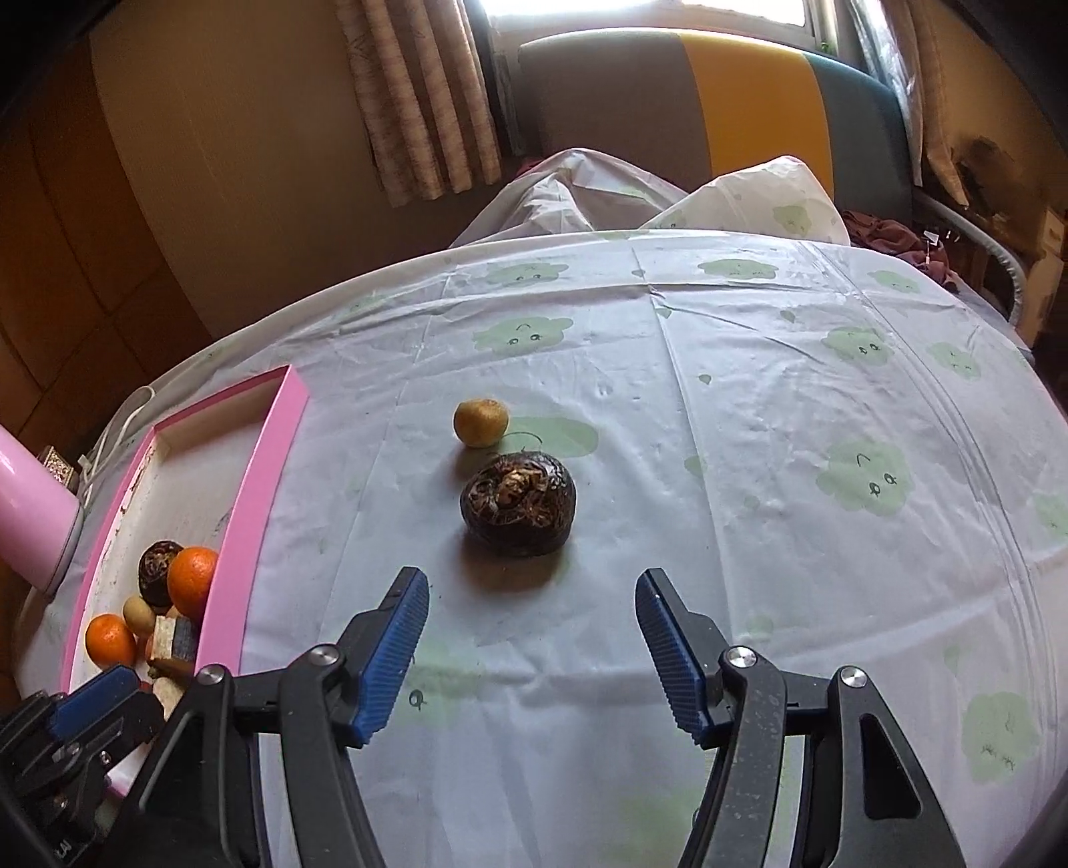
In reality, the larger of the dark round fruit at 518,503 and the yellow fruit at 481,422 is the dark round fruit.
The dark round fruit at 518,503, when compared with the tray at 261,493 in the photo, sits on the right.
The tray at 261,493 lies, in relation to the yellow fruit at 481,422, on the left side of it in the image.
